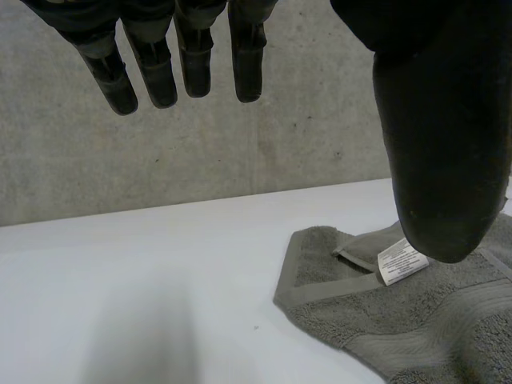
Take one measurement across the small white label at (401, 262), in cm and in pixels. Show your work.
Real size ≈ 3.6 cm
Edge pixels: (392, 245), (408, 275)
Apparent size = sqrt((408 - 392)^2 + (275 - 245)^2) = 34 px
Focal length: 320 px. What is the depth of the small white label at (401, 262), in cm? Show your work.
Depth = focal length * real size / apparent size = 320 * 3.6 / 34 = 33.9 cm
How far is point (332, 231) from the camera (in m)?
0.47
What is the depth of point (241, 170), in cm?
71.4
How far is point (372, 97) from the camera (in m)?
0.75
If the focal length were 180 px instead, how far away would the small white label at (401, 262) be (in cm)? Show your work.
Depth = focal length * real size / apparent size = 180 * 3.6 / 34 = 19.1 cm
